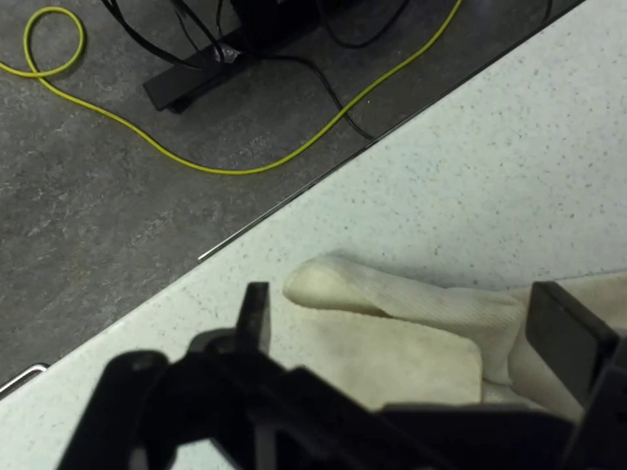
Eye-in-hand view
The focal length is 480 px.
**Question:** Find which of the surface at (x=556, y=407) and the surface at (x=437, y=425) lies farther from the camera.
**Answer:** the surface at (x=556, y=407)

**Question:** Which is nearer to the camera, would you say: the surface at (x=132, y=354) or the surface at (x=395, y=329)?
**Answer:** the surface at (x=132, y=354)

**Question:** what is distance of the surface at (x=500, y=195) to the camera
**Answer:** 27.9 cm

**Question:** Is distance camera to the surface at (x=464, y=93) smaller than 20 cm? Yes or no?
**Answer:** no

